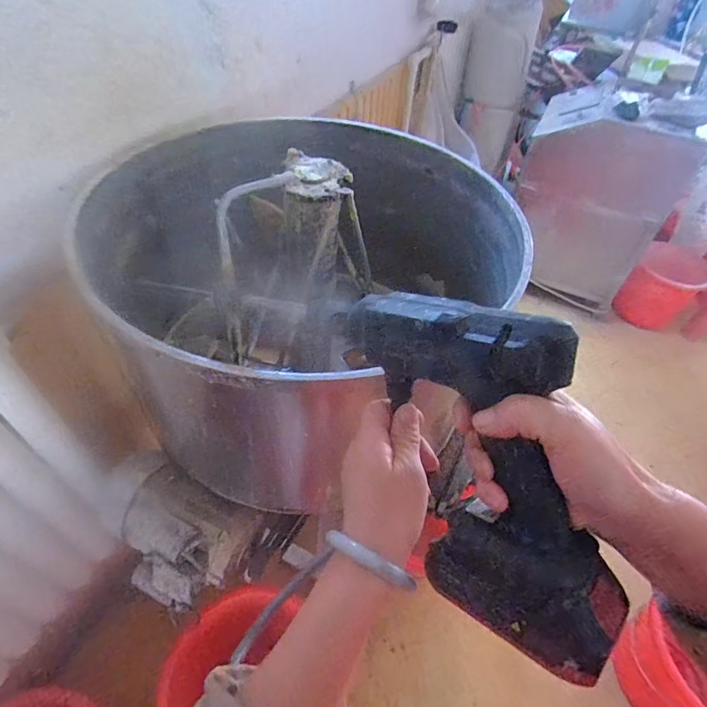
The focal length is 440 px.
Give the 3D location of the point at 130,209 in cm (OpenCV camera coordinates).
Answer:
(-38.2, -24.7, 75.5)

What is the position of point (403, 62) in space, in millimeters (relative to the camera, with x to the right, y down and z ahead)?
(192, -1123, 1702)

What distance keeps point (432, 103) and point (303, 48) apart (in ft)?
2.805

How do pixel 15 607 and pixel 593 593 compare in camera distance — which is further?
pixel 15 607

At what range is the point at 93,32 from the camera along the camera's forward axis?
693mm

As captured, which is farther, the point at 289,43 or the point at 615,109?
the point at 615,109

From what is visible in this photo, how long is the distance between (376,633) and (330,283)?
2.858 ft

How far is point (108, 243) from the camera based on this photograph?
27.78 inches

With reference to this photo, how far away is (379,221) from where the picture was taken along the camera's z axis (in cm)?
105.7

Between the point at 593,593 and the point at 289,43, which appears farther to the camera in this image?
the point at 289,43

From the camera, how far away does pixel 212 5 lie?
877mm

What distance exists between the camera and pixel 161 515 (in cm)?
71.7

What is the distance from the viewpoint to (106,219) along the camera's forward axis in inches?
27.53

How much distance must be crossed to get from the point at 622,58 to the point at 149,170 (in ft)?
7.294

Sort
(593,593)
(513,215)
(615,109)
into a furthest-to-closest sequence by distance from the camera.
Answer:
(615,109)
(513,215)
(593,593)

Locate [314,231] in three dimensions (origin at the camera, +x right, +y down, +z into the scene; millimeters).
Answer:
(-59, -183, 662)

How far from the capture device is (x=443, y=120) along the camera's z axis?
6.042 feet

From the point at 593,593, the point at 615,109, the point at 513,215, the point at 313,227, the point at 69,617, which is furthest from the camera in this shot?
the point at 615,109

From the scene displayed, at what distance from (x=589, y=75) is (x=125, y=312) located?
2.381 meters

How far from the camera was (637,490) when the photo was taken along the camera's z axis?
0.789 feet

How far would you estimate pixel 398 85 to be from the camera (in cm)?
173.4

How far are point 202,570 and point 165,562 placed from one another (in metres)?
0.060

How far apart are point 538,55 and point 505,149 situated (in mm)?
430
